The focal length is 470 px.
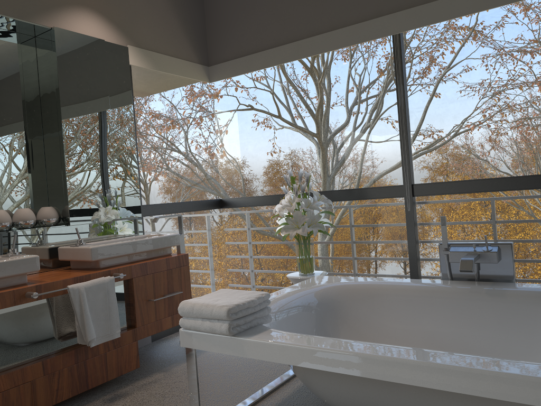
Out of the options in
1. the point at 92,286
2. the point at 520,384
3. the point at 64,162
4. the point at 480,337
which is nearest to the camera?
the point at 520,384

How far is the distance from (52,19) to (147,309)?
6.68 feet

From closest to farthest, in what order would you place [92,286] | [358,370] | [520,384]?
[520,384]
[358,370]
[92,286]

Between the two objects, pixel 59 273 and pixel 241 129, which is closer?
pixel 59 273

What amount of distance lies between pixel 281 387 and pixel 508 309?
50.3 inches

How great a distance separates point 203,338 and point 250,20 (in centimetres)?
301

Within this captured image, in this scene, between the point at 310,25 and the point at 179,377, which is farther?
the point at 310,25

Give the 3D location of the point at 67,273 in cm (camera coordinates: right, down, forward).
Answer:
(-122, 45, 282)

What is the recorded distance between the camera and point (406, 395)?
6.00ft

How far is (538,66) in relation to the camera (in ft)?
15.0

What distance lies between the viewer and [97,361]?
2.73 m

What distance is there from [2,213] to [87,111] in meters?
0.90

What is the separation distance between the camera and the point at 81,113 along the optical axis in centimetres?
325

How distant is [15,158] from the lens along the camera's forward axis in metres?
3.08

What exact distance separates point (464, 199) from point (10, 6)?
5.51m

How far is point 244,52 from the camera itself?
419 centimetres

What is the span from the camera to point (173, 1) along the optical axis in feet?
13.4

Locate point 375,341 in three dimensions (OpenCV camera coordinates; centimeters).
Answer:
(61, 82, 270)

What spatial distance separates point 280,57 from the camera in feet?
13.0

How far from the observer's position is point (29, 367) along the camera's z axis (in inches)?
94.7

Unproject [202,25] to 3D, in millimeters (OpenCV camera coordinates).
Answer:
(-636, -1618, 4391)

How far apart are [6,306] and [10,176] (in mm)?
1069

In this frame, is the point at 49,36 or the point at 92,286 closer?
the point at 92,286
